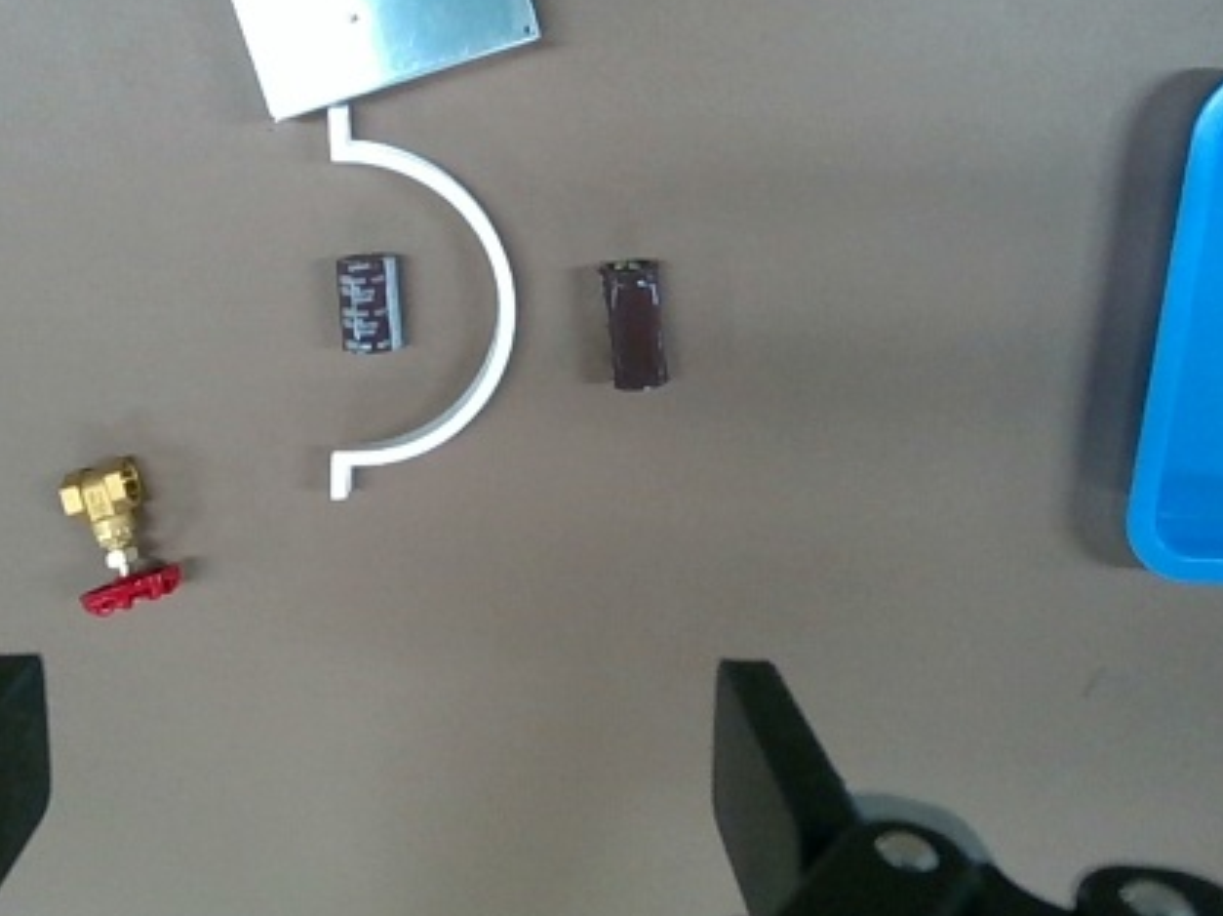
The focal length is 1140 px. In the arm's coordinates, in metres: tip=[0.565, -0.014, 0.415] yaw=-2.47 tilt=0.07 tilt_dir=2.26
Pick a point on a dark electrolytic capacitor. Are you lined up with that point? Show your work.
Dark electrolytic capacitor: at (633, 288)
Spot straight below the gripper: (429, 285)
Offset right in the picture ~ 0.099 m
Offset up in the picture ~ 0.001 m
Picture right, in the arm's axes = (cos(yaw), sin(yaw)) = (cos(-2.47), sin(-2.47)) = (-0.783, -0.622)
Picture up, in the arm's axes = (-sin(yaw), cos(yaw)) = (0.622, -0.783)
Move = offset right * picture right + offset up * picture up = 0.099 * (-0.783, -0.622) + 0.001 * (0.622, -0.783) = (-0.077, -0.062) m
New position = tip + move = (0.565, -0.014) + (-0.077, -0.062) = (0.488, -0.076) m
Distance to move = sqrt((-0.077)**2 + (-0.062)**2) = 0.099 m
Lined up (within 0.02 m)? 0.099 >= 0.02, so no
